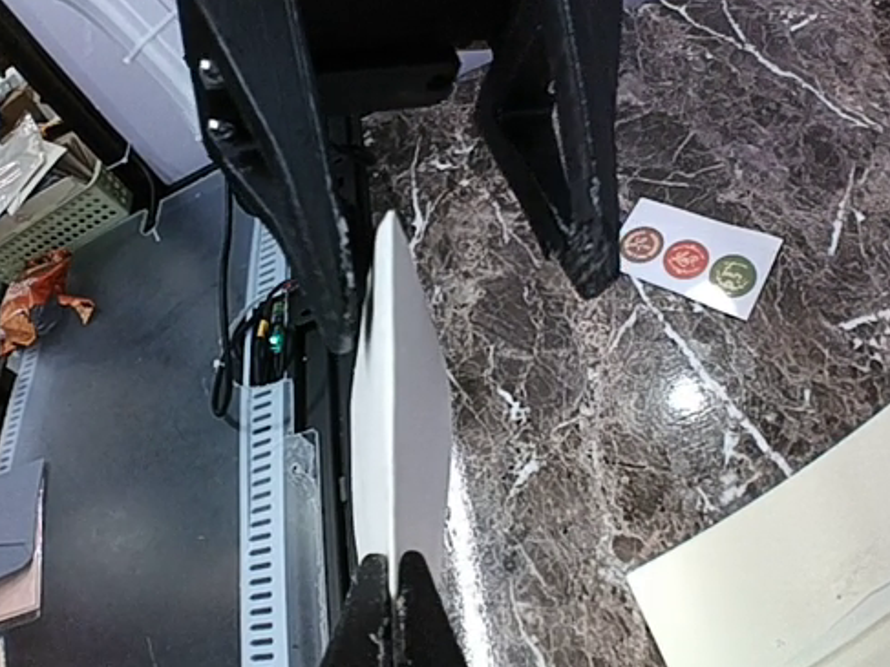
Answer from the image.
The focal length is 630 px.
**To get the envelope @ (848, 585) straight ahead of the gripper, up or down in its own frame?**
down

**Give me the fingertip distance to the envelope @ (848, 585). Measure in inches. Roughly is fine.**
12 inches

